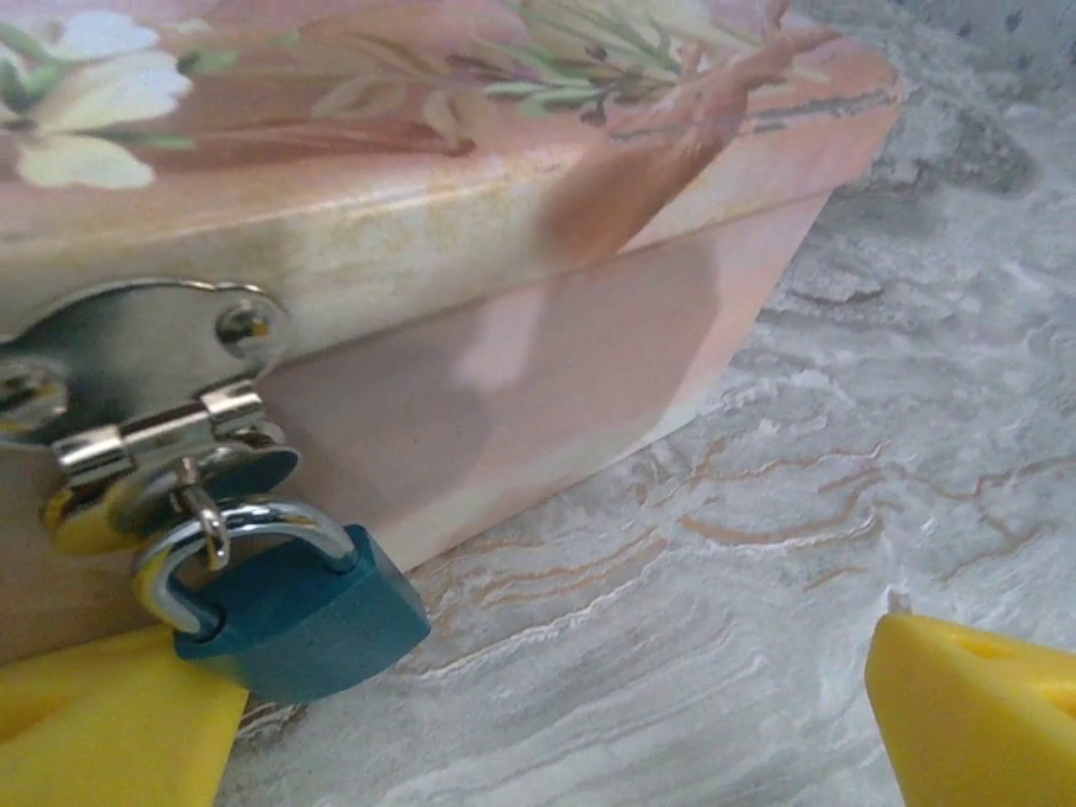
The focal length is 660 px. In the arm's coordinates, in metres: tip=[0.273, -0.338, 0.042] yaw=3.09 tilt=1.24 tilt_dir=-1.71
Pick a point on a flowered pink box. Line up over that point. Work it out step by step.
Flowered pink box: pixel (503, 150)
Where the gripper would land: (505, 713)
Error right in the picture ≈ -0.020 m
Error up in the picture ≈ 0.024 m
Picture right, in the arm's axes = (cos(yaw), sin(yaw)) = (cos(3.09), sin(3.09)) = (-0.999, 0.052)
Picture up, in the arm's axes = (-sin(yaw), cos(yaw)) = (-0.052, -0.999)
Move = error right × picture right + error up × picture up = -0.020 × (-0.999, 0.052) + 0.024 × (-0.052, -0.999) = (0.019, -0.025) m
Target = tip + move = (0.273, -0.338) + (0.019, -0.025) = (0.292, -0.363) m
Distance to move = √(0.019² + (-0.025)²) = 0.031 m
Lined up before moving (within 0.02 m)? 0.031 ≥ 0.02, so no
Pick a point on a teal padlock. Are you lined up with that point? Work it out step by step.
Teal padlock: pixel (313, 621)
Where the gripper would land: (505, 713)
Error right in the picture ≈ -0.032 m
Error up in the picture ≈ -0.007 m, after correcting for the viewing angle (in raw pixels, the point is above the landing spot)
Picture right, in the arm's axes = (cos(yaw), sin(yaw)) = (cos(3.09), sin(3.09)) = (-0.999, 0.052)
Picture up, in the arm's axes = (-sin(yaw), cos(yaw)) = (-0.052, -0.999)
Move = error right × picture right + error up × picture up = -0.032 × (-0.999, 0.052) + (-0.007) × (-0.052, -0.999) = (0.032, 0.005) m
Target = tip + move = (0.273, -0.338) + (0.032, 0.005) = (0.305, -0.333) m
Distance to move = √(0.032² + 0.005²) = 0.032 m
Lined up (within 0.02 m)? 0.032 ≥ 0.02, so no
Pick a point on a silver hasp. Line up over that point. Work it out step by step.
Silver hasp: pixel (135, 360)
Where the gripper would land: (505, 713)
Error right in the picture ≈ -0.047 m
Error up in the picture ≈ -0.001 m
Picture right, in the arm's axes = (cos(yaw), sin(yaw)) = (cos(3.09), sin(3.09)) = (-0.999, 0.052)
Picture up, in the arm's axes = (-sin(yaw), cos(yaw)) = (-0.052, -0.999)
Move = error right × picture right + error up × picture up = -0.047 × (-0.999, 0.052) + (-0.001) × (-0.052, -0.999) = (0.047, -0.001) m
Target = tip + move = (0.273, -0.338) + (0.047, -0.001) = (0.320, -0.339) m
Distance to move = √(0.047² + (-0.001)²) = 0.047 m
Lined up before moving (within 0.02 m)? 0.047 ≥ 0.02, so no
